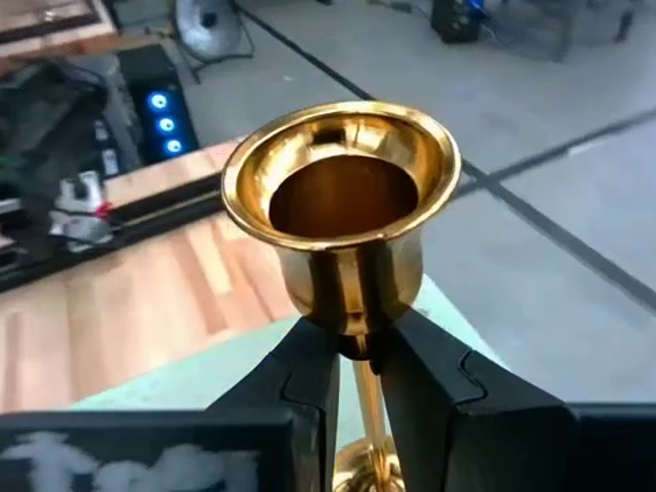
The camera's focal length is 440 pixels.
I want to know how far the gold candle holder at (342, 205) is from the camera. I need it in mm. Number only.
100
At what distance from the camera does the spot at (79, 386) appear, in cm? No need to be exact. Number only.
46
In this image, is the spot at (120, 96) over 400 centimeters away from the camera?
no
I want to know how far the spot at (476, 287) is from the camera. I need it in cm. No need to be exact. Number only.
168
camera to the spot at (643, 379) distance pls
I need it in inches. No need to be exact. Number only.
54
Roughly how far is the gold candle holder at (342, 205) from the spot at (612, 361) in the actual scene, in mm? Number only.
1641
